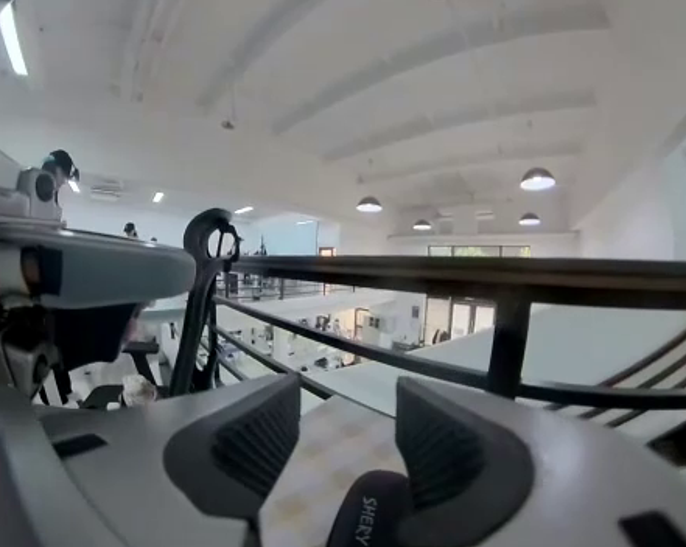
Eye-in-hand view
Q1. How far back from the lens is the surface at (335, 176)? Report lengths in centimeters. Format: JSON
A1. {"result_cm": 601.0}

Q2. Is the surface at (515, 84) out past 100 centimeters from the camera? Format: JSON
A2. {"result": true}

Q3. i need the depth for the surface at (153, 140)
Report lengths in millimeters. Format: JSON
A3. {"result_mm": 3242}

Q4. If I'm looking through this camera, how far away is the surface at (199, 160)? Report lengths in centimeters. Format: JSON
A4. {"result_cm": 397.8}

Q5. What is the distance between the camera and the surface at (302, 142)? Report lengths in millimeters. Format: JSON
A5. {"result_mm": 4933}

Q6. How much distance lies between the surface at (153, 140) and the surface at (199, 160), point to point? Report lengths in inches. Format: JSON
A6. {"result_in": 38.6}

